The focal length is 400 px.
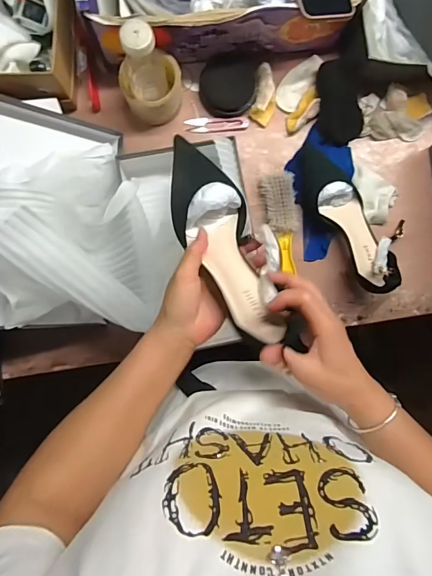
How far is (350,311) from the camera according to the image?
676mm

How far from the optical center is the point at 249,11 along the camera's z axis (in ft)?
1.72

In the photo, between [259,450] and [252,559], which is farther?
[259,450]

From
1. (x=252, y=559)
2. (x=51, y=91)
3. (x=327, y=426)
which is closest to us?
(x=252, y=559)

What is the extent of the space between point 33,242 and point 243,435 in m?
0.33

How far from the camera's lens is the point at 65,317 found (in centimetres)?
59.5

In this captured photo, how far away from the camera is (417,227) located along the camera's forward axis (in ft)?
2.22

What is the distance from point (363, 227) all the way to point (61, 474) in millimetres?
522

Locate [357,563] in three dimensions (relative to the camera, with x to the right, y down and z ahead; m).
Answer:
(0.079, 0.151, 0.233)

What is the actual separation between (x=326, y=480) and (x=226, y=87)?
0.58m

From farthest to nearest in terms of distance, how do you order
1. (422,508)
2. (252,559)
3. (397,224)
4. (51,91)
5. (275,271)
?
(397,224), (51,91), (275,271), (422,508), (252,559)

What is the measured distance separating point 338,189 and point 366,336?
2.691 feet

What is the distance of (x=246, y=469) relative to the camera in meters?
0.30

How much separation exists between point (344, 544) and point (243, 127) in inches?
23.24

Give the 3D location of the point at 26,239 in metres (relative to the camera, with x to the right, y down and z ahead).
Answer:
(-0.219, -0.058, 0.476)

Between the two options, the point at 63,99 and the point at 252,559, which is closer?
the point at 252,559

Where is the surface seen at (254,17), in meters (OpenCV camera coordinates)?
(0.054, -0.379, 0.537)

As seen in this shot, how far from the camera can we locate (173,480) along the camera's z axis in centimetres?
28.3

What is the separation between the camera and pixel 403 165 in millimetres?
676

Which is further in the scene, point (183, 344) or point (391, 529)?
point (183, 344)

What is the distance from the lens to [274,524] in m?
0.26

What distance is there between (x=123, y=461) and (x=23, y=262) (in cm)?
25.2

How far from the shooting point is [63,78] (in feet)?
1.89
